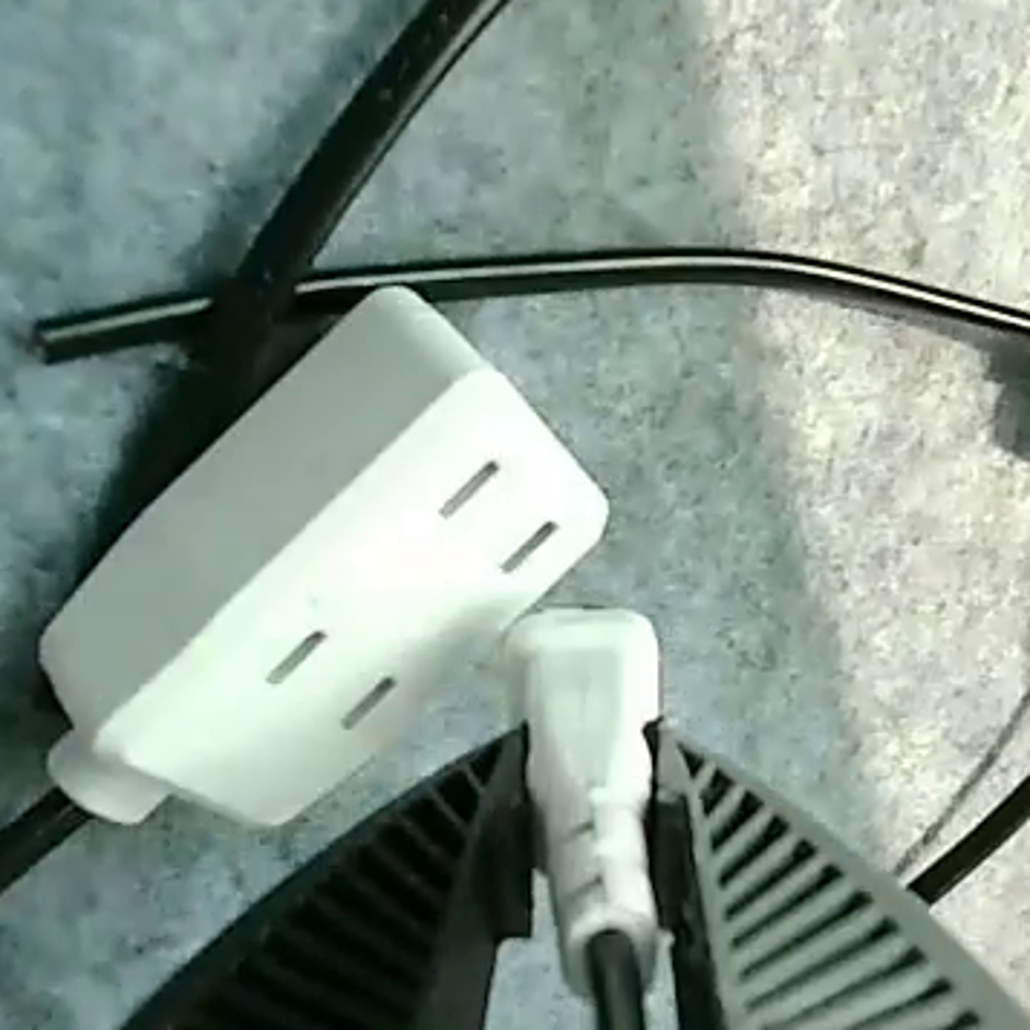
**From the camera, which is not to the right of the other, the white outlet block @ 295,578 or the white two-prong plug?**
The white outlet block.

**Of the two ends of the x-interval covering the white two-prong plug and the white outlet block @ 295,578, which, right or left, is set by the white outlet block @ 295,578?**
Left.

